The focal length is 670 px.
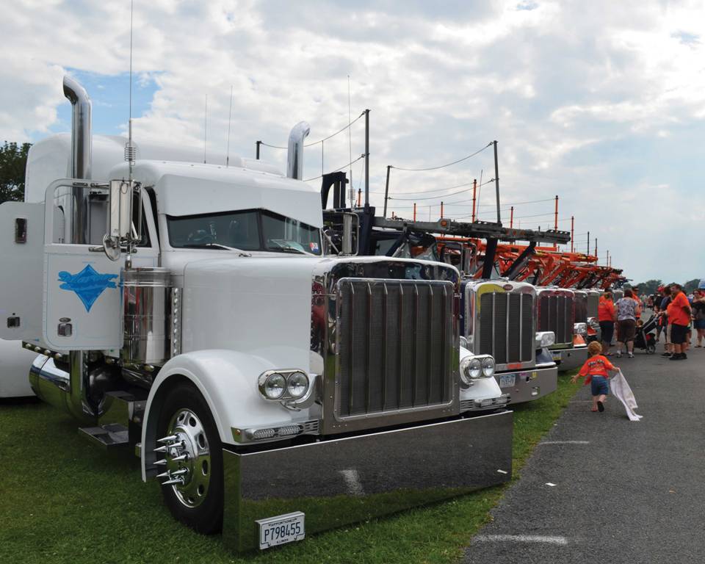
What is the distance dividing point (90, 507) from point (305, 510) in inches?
74.3

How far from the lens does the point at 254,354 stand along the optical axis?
4.69 m

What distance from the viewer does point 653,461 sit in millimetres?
6457

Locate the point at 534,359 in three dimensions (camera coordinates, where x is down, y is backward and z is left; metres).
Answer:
(1.04, -8.97, -2.45)

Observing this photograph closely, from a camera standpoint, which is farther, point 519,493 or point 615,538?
point 519,493

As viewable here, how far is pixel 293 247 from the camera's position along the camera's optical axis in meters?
5.98

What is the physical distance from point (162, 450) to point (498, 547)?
7.65 ft

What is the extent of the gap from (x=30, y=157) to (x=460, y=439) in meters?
5.72

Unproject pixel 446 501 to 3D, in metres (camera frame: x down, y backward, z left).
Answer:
(1.66, -5.07, -0.72)

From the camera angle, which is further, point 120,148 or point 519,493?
point 120,148

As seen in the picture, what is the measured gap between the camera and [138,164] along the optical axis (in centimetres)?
587

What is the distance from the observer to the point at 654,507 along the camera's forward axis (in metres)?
5.12

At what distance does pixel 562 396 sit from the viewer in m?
10.3

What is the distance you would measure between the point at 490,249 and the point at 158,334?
377 inches

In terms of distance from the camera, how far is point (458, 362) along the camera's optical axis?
5.06 metres

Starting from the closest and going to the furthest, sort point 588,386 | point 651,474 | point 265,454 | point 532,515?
point 265,454, point 532,515, point 651,474, point 588,386

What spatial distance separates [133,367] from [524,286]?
17.4ft

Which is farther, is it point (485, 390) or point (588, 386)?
point (588, 386)

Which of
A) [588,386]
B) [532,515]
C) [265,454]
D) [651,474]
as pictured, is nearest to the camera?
[265,454]

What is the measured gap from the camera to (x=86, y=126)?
231 inches

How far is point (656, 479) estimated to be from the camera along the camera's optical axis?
230 inches

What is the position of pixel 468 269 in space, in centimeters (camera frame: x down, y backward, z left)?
(-26, -1418, -247)

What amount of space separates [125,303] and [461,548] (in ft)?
10.1
